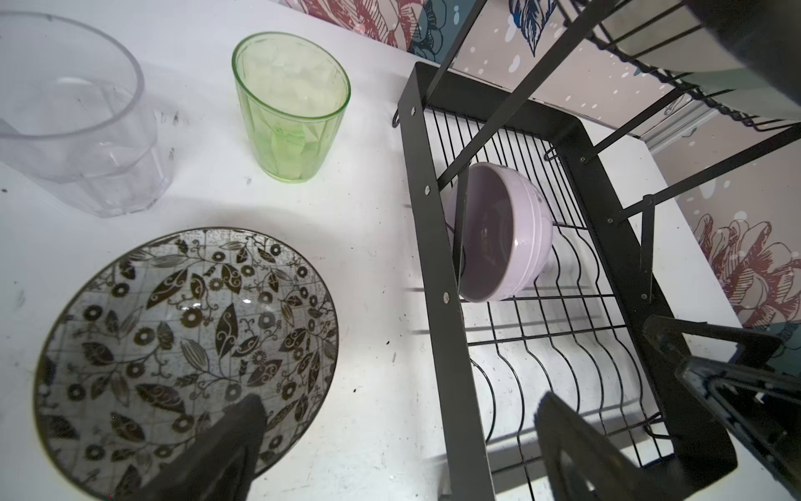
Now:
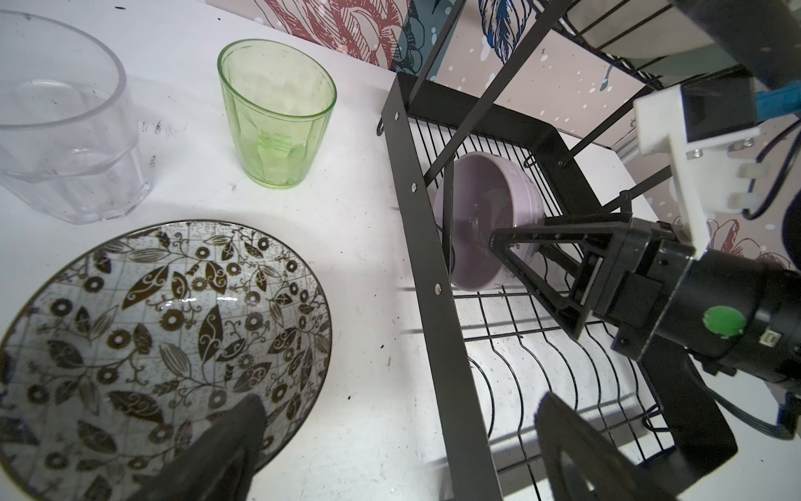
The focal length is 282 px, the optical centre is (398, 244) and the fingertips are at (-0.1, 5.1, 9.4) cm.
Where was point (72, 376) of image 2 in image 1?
[104, 372]
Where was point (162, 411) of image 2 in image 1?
[183, 402]
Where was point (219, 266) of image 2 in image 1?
[234, 268]
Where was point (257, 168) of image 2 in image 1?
[271, 163]
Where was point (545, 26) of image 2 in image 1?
[577, 36]
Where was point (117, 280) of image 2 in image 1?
[141, 284]
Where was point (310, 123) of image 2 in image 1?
[323, 123]
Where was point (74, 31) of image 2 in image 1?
[93, 31]
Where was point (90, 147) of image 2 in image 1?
[113, 141]
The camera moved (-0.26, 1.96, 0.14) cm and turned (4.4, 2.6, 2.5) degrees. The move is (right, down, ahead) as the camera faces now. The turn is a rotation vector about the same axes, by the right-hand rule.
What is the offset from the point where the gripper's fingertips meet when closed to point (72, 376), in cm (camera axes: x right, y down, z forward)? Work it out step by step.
Match in image 1: (104, 372)
Lens distortion: small
Corrected for the turn = (104, 372) rotated by (-4.4, -2.6, -2.5) degrees = (69, 421)
Parallax in y = 421 - 376 = 45 px
Pixels from centre = 421 - 244 = 177 px
Depth = (focal length * move down - pixels from centre * move ahead) / parallax = (282 * 1.96 - 177 * 0.14) / 45 = (552.72 - 24.78) / 45 = 527.94 / 45 = 11.7 cm
Right of the camera: about -13.6 cm
Down from the camera: about 5.2 cm
From the fingertips = (right, down, depth) - fingertips = (-13.6, 5.2, 11.7) - (-0.1, 5.1, 9.4) = (-13.5, 0.1, 2.3) cm
If I closed now, would that point be between the fingertips? no
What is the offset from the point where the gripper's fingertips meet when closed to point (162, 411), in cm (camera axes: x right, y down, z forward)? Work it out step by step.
Match in image 1: (183, 402)
Lens distortion: small
Corrected for the turn = (183, 402) rotated by (-4.4, -2.6, -2.5) degrees = (159, 449)
Parallax in y = 449 - 411 = 38 px
Pixels from centre = 449 - 244 = 205 px
Depth = (focal length * move down - pixels from centre * move ahead) / parallax = (282 * 1.96 - 205 * 0.14) / 38 = (552.72 - 28.7) / 38 = 524.02 / 38 = 13.8 cm
Right of the camera: about -11.6 cm
Down from the camera: about 7.7 cm
From the fingertips = (right, down, depth) - fingertips = (-11.6, 7.7, 13.8) - (-0.1, 5.1, 9.4) = (-11.5, 2.6, 4.4) cm
If I closed now, would that point be between the fingertips? no
